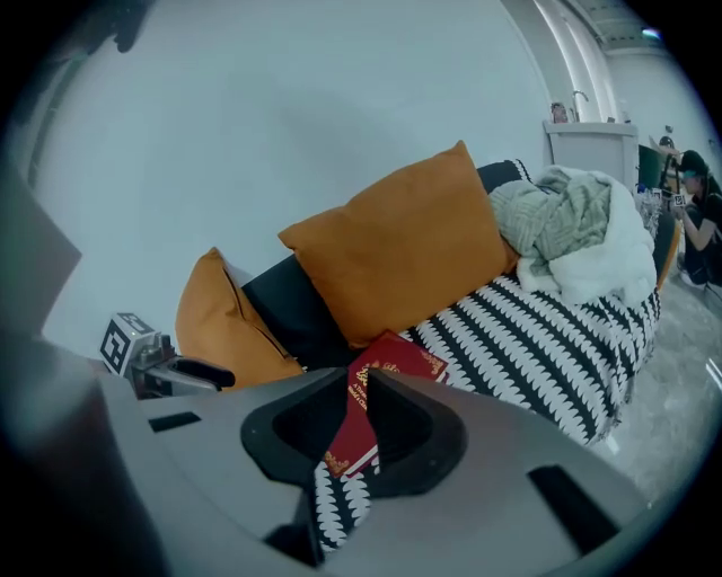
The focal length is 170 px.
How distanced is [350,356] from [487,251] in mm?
466

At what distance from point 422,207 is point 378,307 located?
24.1 cm

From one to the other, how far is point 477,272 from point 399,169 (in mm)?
322

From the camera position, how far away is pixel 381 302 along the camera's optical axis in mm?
394

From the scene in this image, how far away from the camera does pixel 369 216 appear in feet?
1.100

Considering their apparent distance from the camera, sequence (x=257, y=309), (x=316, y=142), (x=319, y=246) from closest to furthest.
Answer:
(x=319, y=246) → (x=316, y=142) → (x=257, y=309)

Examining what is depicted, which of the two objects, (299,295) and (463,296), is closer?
(463,296)

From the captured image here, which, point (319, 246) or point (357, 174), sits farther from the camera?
point (357, 174)

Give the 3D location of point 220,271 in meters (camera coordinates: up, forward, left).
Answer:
(0.041, 0.443, 0.446)

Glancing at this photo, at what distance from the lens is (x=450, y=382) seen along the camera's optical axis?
0.285m

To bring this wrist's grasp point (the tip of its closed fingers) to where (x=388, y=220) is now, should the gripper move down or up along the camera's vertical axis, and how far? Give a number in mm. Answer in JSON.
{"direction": "up", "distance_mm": 184}

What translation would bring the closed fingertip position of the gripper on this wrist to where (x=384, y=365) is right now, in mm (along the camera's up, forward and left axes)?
(-115, 224, -50)

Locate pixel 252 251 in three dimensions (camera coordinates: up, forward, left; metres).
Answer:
(0.107, 0.502, 0.366)

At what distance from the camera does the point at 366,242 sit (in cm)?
34.5

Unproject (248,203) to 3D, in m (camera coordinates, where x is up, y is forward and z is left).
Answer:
(0.247, 0.435, 0.348)

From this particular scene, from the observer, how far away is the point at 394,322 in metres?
0.418

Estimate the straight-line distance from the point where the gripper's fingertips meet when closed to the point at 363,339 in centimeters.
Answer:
34.8

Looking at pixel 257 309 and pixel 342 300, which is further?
pixel 257 309

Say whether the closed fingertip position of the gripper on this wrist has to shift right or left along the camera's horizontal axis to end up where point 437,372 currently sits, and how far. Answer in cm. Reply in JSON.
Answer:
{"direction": "right", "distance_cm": 13.9}

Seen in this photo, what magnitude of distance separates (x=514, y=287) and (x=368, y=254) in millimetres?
395

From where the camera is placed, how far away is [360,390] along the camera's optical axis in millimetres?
305

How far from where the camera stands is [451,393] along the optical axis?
0.231 feet

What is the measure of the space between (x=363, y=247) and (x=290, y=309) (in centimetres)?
31.9

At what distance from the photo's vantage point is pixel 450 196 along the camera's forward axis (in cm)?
32.7

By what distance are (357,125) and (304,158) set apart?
0.599ft

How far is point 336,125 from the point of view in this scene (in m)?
0.382

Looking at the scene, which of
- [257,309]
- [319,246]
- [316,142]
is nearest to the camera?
[319,246]
